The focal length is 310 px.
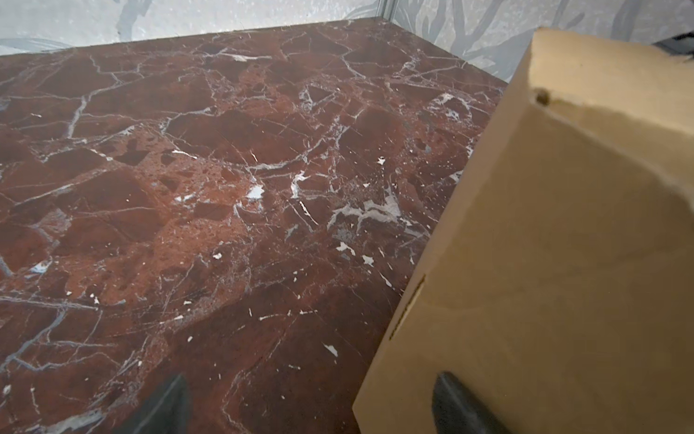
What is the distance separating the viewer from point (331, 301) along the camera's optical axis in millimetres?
245

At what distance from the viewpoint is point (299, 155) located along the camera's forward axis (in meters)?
0.354

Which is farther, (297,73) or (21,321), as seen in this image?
(297,73)

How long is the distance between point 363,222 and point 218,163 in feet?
0.528

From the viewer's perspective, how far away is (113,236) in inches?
9.23

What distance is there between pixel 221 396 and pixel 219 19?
1.974 feet

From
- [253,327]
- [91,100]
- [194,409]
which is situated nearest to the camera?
[194,409]

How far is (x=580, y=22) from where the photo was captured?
0.582 metres

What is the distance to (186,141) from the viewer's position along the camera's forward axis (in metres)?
0.327

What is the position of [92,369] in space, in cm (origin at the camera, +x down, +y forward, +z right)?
(8.7, 17.6, -15.5)

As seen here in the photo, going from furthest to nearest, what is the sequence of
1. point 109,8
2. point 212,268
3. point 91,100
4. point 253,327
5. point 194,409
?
point 109,8 → point 91,100 → point 212,268 → point 253,327 → point 194,409

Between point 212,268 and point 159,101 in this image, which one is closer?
point 212,268

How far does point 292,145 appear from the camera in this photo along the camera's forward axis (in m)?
0.363

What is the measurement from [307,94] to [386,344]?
1.280ft

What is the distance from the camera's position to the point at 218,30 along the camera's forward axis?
1.854 feet

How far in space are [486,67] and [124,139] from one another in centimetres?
69.9

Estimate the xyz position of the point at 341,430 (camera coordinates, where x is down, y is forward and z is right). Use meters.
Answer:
(0.119, 0.190, -0.005)

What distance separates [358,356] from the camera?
22.2 cm

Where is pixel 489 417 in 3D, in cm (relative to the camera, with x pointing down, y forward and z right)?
(4.3, 7.8, 3.2)

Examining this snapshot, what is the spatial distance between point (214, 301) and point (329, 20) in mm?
655

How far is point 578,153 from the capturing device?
2.28 inches

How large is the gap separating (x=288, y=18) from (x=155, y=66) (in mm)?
341

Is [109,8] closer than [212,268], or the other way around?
[212,268]
